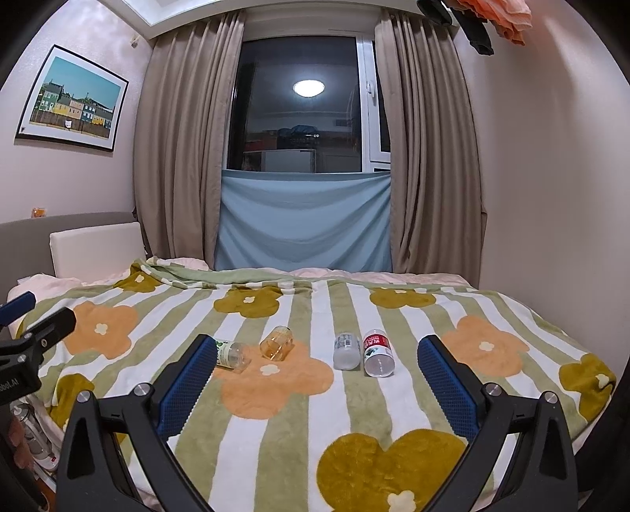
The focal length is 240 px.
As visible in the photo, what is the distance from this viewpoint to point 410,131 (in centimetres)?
118.1

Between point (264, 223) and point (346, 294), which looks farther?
point (264, 223)

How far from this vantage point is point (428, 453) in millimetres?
243

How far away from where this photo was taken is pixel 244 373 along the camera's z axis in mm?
451

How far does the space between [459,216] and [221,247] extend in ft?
4.94

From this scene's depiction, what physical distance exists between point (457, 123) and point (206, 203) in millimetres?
1616

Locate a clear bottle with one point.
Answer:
(347, 351)

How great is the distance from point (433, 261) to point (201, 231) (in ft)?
4.57

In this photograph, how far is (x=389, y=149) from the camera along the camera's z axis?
136.6 cm

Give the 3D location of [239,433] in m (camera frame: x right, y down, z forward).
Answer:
(-0.116, 0.250, 0.291)

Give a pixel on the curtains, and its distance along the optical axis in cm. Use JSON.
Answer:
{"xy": [429, 166], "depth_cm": 124.3}

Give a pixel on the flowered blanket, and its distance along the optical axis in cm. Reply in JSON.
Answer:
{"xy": [276, 425], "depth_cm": 31.4}

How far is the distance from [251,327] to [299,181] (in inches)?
38.17

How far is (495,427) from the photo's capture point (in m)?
0.05

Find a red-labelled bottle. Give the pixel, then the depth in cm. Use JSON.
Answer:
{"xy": [377, 353], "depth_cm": 44.0}

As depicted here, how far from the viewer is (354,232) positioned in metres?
1.44

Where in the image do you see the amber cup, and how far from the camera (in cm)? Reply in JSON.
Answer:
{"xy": [277, 343], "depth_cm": 53.2}

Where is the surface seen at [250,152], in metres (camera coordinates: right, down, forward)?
(-0.443, -0.788, 1.465)

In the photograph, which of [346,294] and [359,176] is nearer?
[346,294]

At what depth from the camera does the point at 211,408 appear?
338 mm

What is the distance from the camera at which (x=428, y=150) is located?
121.3cm

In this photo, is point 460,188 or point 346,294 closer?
point 346,294
